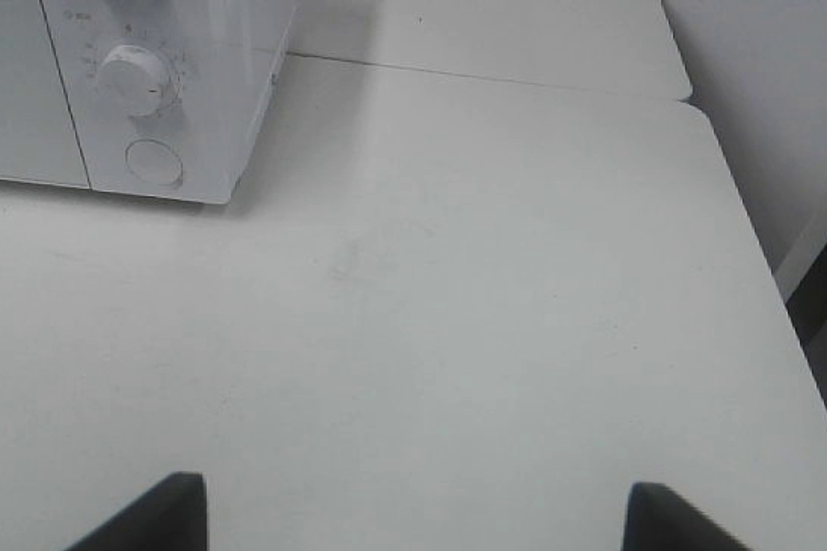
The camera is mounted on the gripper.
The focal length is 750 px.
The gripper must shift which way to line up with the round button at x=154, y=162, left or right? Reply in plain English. To center on the round button at x=154, y=162, the arm must translate left.
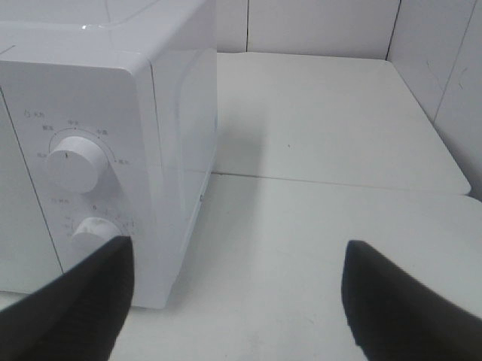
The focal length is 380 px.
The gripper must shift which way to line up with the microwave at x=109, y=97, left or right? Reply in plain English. To center on the microwave at x=109, y=97, the arm must translate left.
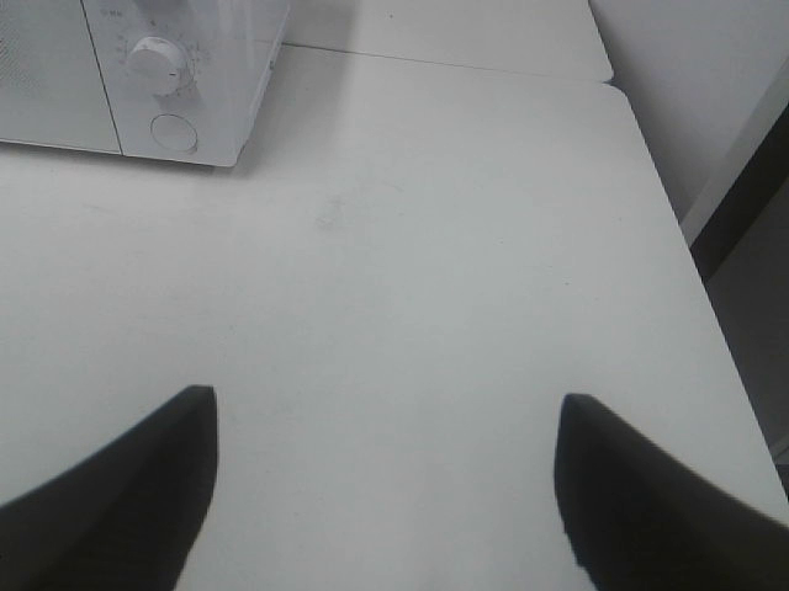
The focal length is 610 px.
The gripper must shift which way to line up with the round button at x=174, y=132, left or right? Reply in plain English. To center on the round button at x=174, y=132, the arm must translate left.
